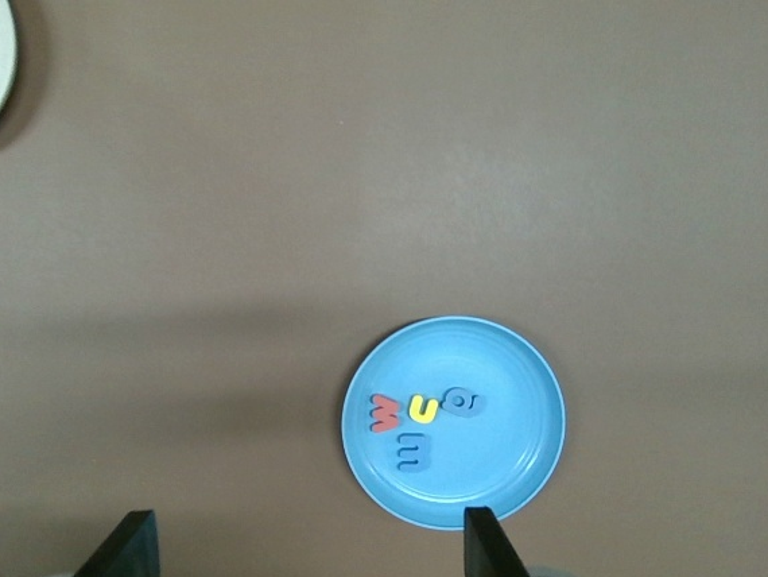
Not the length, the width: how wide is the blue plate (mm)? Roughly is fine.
197 millimetres.
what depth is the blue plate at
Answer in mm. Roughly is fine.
482 millimetres.
